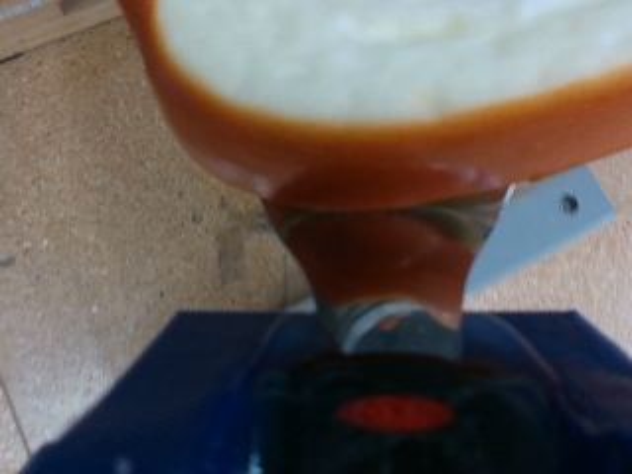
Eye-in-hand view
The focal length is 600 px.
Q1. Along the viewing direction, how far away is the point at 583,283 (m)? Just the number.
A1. 0.269

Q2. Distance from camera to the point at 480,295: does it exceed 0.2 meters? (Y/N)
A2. Y.

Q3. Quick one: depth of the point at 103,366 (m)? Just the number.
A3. 0.244

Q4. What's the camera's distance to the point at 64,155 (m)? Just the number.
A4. 0.256

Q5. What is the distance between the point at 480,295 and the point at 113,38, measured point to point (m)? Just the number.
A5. 0.196

